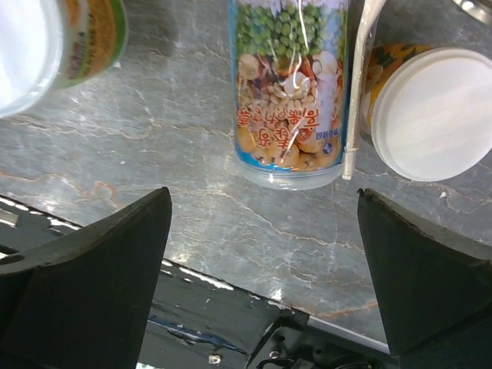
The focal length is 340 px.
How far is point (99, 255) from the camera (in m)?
0.087
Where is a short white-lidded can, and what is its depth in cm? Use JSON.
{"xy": [438, 113], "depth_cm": 15.8}
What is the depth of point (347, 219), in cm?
26.6
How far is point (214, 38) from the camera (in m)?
0.208
